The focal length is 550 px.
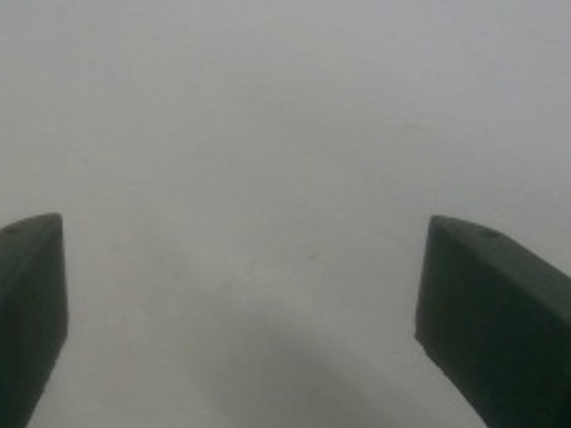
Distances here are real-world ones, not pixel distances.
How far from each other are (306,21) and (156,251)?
0.344 ft

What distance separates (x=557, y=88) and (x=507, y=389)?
13.4cm

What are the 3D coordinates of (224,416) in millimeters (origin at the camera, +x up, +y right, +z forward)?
(-48, -15, 130)

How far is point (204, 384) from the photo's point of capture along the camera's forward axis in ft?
0.437

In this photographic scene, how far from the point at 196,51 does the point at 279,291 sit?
0.314ft

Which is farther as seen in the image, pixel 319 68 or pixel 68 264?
pixel 319 68

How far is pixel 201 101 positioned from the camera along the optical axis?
180 mm

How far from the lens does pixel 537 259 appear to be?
0.087m

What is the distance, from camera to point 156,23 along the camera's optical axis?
0.199 m

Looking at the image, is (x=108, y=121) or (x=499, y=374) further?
(x=108, y=121)

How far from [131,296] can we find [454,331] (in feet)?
0.279

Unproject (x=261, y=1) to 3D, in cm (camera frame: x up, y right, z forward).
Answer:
(8.1, -1.0, 20.6)

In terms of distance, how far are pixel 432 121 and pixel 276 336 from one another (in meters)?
0.086

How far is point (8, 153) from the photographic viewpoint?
0.543 feet

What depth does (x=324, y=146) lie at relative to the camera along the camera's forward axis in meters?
0.173

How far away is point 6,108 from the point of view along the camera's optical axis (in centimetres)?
17.5

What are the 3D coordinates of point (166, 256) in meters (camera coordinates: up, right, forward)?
(-0.012, -0.034, 0.150)

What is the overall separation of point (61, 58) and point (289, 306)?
123 mm

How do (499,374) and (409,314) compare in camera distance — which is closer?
(499,374)

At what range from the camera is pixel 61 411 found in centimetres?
12.7

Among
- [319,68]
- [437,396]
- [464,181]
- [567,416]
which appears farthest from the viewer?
[319,68]

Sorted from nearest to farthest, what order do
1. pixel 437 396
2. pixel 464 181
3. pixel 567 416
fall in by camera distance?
1. pixel 567 416
2. pixel 437 396
3. pixel 464 181

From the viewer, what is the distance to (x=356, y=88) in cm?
18.5
